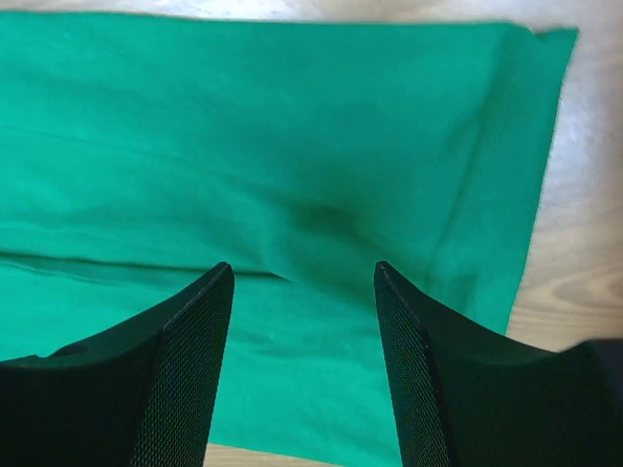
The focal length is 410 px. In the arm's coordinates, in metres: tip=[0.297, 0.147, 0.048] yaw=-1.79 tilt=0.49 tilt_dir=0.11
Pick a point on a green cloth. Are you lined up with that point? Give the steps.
Green cloth: at (158, 150)
Going straight down, the gripper lands at: (317, 232)
Gap right in the picture: about -0.068 m
Gap up in the picture: about 0.035 m
Picture right, in the arm's axes = (cos(yaw), sin(yaw)) = (cos(-1.79), sin(-1.79)) = (-0.217, -0.976)
Picture up, in the arm's axes = (-sin(yaw), cos(yaw)) = (0.976, -0.217)
Move = gap right * picture right + gap up * picture up = -0.068 * (-0.217, -0.976) + 0.035 * (0.976, -0.217) = (0.049, 0.059) m
Goal = tip + move = (0.297, 0.147) + (0.049, 0.059) = (0.346, 0.206) m
Distance to move = sqrt(0.049^2 + 0.059^2) = 0.077 m
Lined up (within 0.02 m)? 0.077 >= 0.02, so no
